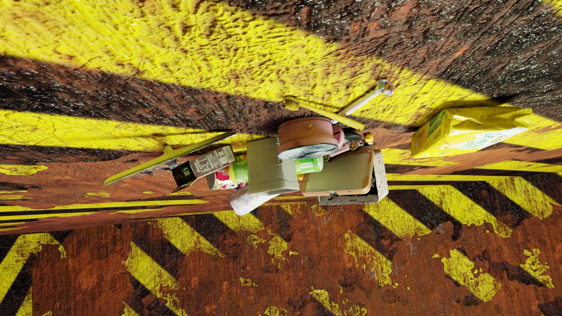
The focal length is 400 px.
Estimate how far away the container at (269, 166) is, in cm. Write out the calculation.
Edges: (272, 136), (272, 194)
Physical size ≈ 12.5 cm
Size in the image = 194 − 136 = 58 px
Depth = focal length × physical size / size in the image = 400 × 12.5 / 58 = 86.2 cm
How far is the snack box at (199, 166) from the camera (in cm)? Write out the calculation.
Edges: (172, 192), (236, 159)
Physical size ≈ 15.5 cm
Size in the image = √((236 − 172)² + (192 − 159)²) = 72 px
Depth = focal length × physical size / size in the image = 400 × 15.5 / 72 = 86.1 cm
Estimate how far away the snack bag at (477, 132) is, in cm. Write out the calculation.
Edges: (412, 135), (528, 128)
Physical size ≈ 24.4 cm
Size in the image = √((528 − 412)² + (135 − 128)²) = 116 px
Depth = focal length × physical size / size in the image = 400 × 24.4 / 116 = 84.1 cm
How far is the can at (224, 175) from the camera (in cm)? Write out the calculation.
Edges: (206, 177), (246, 183)
Physical size ≈ 11.1 cm
Size in the image = √((246 − 206)² + (183 − 177)²) = 40 px
Depth = focal length × physical size / size in the image = 400 × 11.1 / 40 = 111.0 cm
